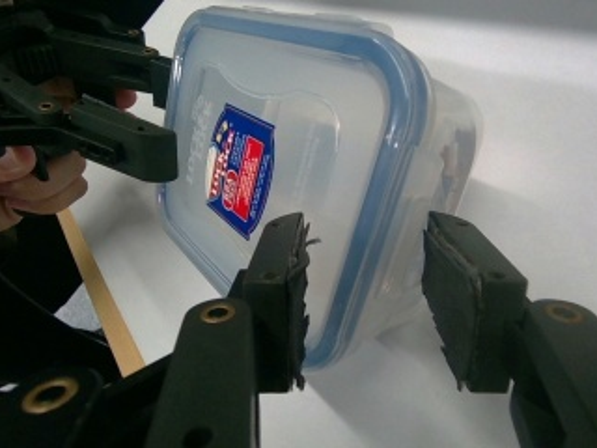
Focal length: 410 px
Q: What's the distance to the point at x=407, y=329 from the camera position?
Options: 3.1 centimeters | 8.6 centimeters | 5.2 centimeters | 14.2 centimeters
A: 14.2 centimeters
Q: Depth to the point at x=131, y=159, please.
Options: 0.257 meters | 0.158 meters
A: 0.158 meters
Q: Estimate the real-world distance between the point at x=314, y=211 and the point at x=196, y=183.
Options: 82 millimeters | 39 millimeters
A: 82 millimeters
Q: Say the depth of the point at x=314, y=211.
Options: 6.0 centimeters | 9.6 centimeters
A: 9.6 centimeters
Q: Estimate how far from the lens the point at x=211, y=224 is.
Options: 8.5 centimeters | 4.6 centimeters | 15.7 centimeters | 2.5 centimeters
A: 15.7 centimeters
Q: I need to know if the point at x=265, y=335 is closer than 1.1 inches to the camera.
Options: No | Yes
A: No
